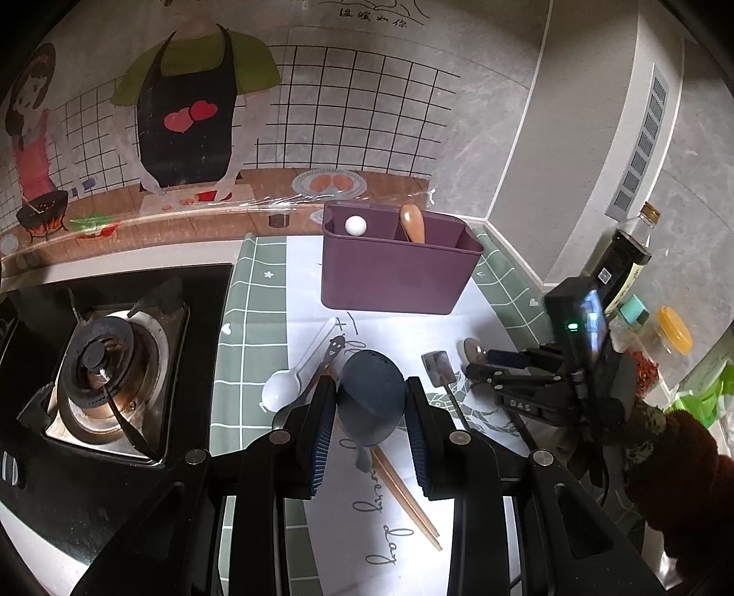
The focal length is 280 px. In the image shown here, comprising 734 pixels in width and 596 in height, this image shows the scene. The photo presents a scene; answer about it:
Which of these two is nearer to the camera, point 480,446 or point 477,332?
point 480,446

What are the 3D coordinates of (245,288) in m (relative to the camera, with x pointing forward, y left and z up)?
(0.340, 0.159, 0.028)

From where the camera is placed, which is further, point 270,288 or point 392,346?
point 270,288

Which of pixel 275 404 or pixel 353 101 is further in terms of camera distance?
pixel 353 101

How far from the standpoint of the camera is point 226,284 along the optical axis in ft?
1.130

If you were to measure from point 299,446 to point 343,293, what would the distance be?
0.869 ft

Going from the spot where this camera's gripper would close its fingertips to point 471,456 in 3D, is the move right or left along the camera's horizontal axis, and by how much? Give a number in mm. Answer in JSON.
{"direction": "right", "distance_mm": 29}

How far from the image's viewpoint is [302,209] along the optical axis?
423 mm

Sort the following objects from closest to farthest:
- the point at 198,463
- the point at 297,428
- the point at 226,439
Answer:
the point at 198,463 < the point at 297,428 < the point at 226,439

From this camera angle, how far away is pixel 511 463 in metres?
0.067

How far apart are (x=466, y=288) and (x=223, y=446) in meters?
0.396

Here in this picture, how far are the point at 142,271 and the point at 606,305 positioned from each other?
0.741m

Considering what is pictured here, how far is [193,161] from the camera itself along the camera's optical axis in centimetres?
32.0

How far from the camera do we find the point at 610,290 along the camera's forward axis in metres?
0.321

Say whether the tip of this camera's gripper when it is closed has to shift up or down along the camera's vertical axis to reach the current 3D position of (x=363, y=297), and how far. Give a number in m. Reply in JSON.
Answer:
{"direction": "up", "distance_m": 0.050}

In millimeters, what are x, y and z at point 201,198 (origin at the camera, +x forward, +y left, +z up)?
(368, 266, 178)

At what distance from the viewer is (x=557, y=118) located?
29.2 centimetres

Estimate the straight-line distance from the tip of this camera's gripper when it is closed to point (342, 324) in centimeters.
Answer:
20.8

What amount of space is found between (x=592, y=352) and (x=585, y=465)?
0.135 m

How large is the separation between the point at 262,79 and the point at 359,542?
0.526 m

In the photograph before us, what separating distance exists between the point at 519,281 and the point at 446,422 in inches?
16.11

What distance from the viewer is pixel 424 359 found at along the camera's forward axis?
0.320 meters

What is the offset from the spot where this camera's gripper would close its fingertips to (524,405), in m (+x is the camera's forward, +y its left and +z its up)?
(0.070, -0.132, -0.046)

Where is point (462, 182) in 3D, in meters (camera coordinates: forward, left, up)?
(0.449, -0.170, 0.230)

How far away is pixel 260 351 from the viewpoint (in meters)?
0.287

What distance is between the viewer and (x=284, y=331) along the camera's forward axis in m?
0.312

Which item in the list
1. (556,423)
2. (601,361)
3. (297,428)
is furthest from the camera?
(556,423)
